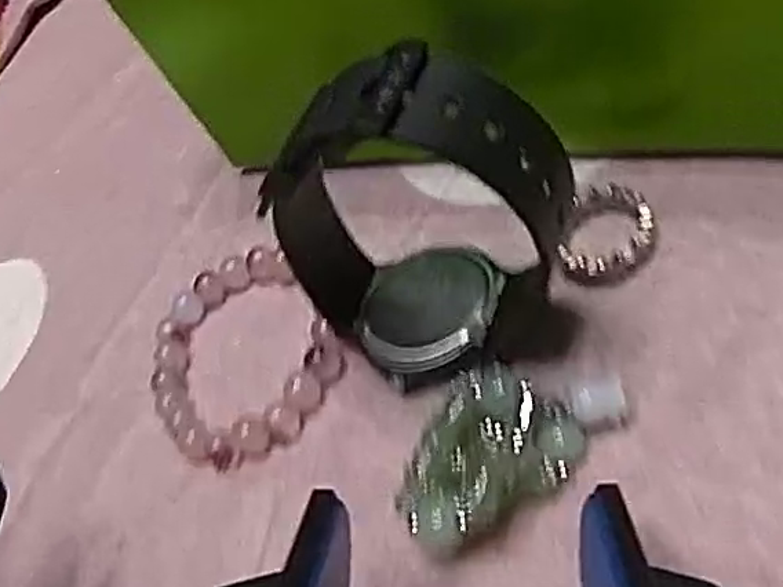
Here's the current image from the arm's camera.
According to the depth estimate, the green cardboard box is 14.0 cm from the camera.
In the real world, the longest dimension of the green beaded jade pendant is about 4.3 cm.
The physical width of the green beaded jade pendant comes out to 2.7 cm.
